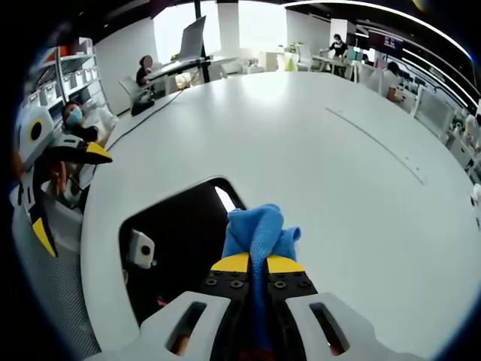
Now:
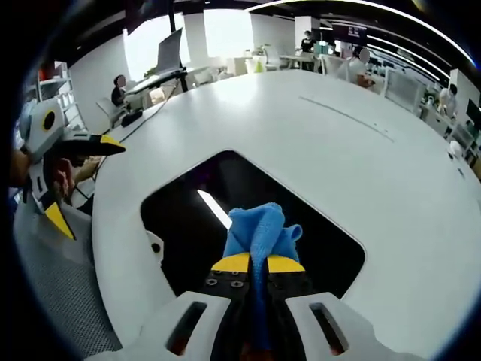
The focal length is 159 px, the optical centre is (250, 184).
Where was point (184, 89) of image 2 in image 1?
[206, 80]
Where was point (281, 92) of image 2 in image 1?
[305, 99]
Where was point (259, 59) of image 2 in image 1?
[292, 57]
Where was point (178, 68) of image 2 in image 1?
[199, 57]
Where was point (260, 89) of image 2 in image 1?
[283, 92]
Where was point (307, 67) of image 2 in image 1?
[339, 71]
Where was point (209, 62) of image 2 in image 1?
[239, 53]
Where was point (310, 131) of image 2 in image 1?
[329, 159]
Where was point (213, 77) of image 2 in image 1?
[243, 68]
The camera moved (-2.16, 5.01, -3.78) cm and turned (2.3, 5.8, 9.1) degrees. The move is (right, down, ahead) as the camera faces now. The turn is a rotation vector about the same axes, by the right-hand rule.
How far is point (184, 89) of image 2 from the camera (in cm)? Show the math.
In image 1: (206, 80)
Lens distortion: too large to triangulate
Depth by eye ≈ 78.6 cm
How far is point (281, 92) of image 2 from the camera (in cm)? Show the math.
In image 1: (305, 99)
Lens distortion: too large to triangulate
Depth by eye ≈ 43.0 cm
